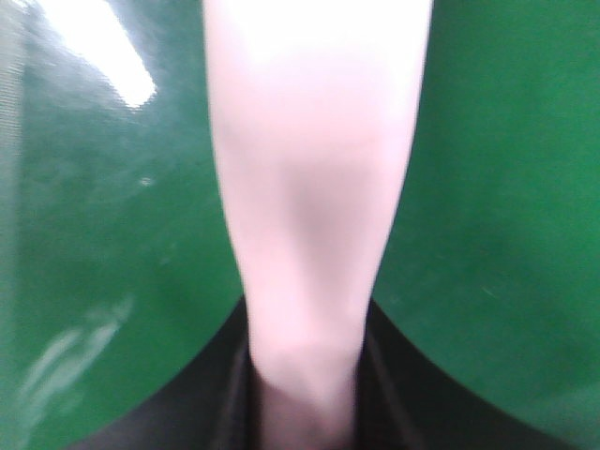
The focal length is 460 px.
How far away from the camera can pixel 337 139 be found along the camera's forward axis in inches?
3.16

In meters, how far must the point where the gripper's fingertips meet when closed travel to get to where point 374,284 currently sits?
0.083

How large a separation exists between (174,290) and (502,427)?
6.12 inches

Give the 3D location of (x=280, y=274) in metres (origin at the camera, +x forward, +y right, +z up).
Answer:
(0.092, -0.004, -0.013)

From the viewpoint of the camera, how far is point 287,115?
80 millimetres

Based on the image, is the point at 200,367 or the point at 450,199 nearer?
the point at 200,367

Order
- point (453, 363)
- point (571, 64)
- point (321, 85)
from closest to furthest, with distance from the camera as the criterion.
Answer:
point (321, 85)
point (571, 64)
point (453, 363)

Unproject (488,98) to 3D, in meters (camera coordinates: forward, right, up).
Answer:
(0.187, 0.075, 0.045)

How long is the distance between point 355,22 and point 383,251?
5.41 inches

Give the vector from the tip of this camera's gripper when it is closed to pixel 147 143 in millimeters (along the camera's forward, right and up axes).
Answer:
(60, -60, 56)

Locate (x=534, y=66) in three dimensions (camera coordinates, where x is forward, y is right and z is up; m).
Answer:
(0.186, 0.092, 0.057)

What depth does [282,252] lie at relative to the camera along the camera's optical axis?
0.090m

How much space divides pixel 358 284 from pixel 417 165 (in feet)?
0.354

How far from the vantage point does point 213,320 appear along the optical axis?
202mm

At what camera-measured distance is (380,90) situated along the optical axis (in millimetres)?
79

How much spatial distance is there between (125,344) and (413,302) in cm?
12.7

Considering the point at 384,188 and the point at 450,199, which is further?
the point at 450,199

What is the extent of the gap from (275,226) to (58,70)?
13.0 cm

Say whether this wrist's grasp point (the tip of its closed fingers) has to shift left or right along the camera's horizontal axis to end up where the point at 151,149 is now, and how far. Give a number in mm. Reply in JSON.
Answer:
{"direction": "left", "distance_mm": 58}

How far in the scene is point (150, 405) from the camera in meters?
0.069

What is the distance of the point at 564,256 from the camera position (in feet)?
0.681

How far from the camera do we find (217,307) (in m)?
0.200

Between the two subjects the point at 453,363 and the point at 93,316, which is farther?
the point at 453,363

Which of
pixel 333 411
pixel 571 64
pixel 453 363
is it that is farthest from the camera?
pixel 453 363

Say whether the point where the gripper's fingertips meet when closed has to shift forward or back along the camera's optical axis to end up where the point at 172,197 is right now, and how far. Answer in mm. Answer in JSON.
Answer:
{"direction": "forward", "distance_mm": 66}

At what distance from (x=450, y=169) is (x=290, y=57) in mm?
134

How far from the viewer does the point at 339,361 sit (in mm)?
99
